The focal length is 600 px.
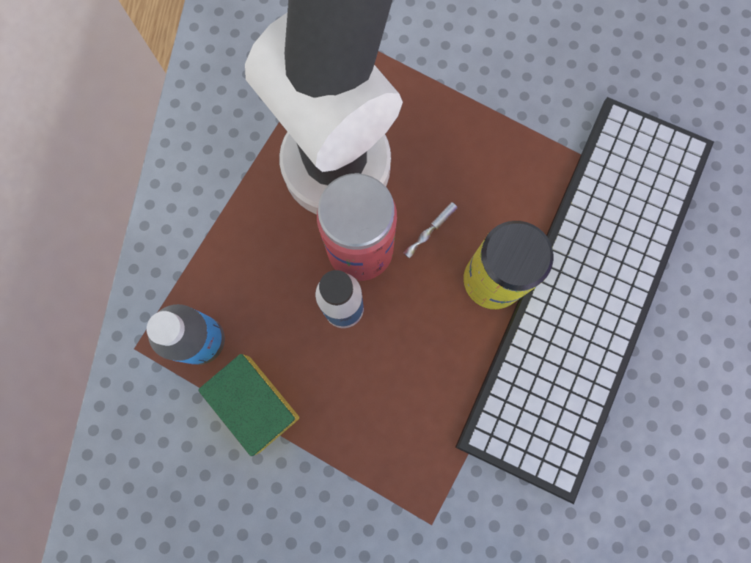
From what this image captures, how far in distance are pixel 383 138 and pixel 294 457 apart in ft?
1.17

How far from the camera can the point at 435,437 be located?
63.0cm

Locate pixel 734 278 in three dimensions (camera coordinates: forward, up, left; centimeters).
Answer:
(66.2, 0.3, -39.7)

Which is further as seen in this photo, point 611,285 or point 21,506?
point 21,506

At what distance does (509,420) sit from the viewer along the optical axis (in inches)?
24.28

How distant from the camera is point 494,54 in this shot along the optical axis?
0.71m

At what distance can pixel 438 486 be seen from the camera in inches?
24.43

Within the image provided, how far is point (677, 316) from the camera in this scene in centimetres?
65.4

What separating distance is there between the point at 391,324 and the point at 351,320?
2.33 inches

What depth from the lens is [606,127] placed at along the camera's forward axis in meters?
0.68

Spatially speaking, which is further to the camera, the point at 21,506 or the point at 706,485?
the point at 21,506

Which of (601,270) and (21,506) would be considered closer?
(601,270)

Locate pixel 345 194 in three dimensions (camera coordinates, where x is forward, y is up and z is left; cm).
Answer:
(52.7, 7.7, 2.7)

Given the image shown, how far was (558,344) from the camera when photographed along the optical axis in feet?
2.07

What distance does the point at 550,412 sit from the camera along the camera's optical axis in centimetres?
61.8

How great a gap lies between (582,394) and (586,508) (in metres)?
0.12

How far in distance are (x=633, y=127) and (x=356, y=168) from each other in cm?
32.4

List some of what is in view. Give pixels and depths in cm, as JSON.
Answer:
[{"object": "bottle", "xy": [185, 335], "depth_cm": 55.3}, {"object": "can", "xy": [508, 265], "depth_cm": 54.1}]
